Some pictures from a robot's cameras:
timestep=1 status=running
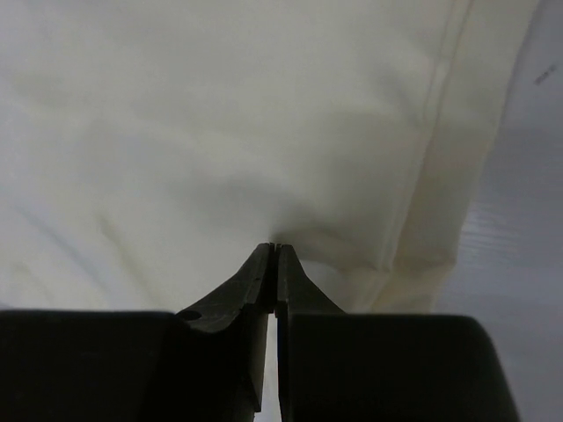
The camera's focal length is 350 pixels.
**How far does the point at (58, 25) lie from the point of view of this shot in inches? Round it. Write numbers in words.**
Five inches.

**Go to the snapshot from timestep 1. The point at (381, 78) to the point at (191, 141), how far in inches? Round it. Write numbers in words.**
Three inches.

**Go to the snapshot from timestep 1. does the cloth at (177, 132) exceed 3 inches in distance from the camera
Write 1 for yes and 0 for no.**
1

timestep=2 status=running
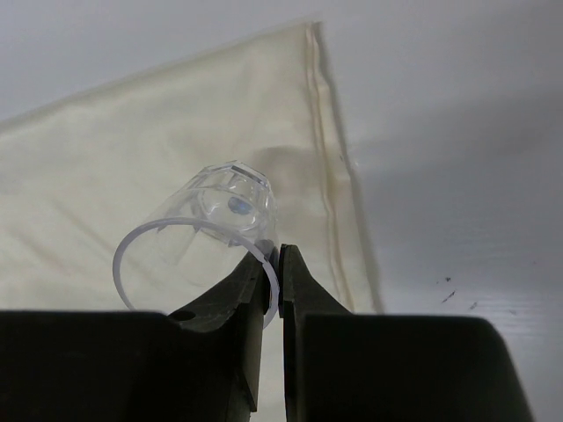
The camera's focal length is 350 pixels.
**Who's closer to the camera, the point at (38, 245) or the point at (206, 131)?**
The point at (206, 131).

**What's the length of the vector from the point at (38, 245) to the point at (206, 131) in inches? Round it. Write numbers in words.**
Eight inches.

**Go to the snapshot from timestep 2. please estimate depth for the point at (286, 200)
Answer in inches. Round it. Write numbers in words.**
Nine inches.

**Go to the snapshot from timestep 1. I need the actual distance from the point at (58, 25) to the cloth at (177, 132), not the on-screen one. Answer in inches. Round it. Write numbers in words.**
Two inches.

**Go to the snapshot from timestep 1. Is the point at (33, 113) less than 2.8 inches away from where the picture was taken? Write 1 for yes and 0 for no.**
0

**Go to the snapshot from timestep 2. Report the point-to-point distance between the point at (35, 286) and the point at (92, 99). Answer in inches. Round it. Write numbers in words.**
Seven inches.

